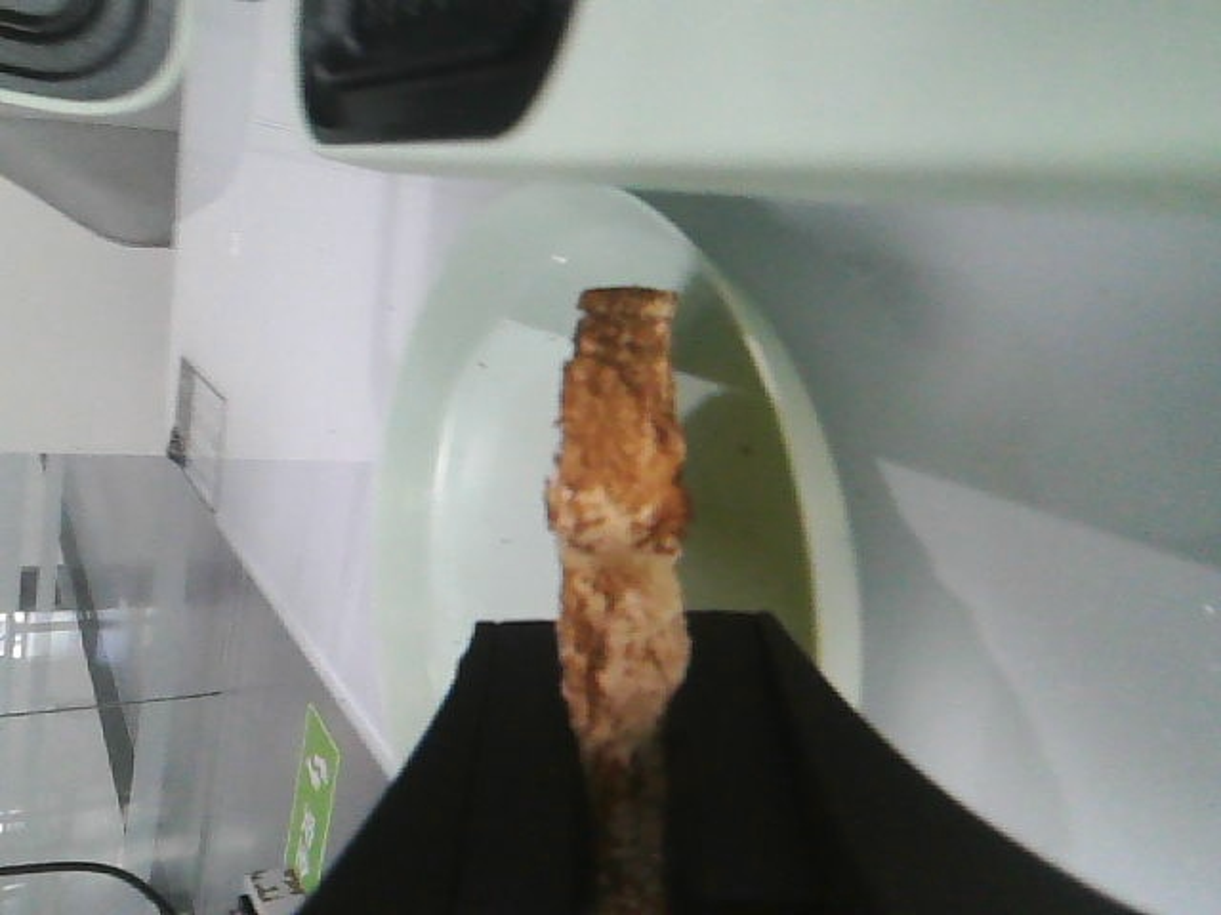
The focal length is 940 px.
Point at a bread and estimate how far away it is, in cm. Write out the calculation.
Position in the image: (617, 496)
Opposite edges: (562, 601), (681, 599)
Size in pixels = √((681 - 562)² + (601 - 599)²) = 119 px
Real size ≈ 1.1 cm
Depth = focal length · real size / size in pixels = 940 · 1.1 / 119 = 8.7 cm
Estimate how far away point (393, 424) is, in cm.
28.2
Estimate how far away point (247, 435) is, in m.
0.509
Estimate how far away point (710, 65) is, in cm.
11.1
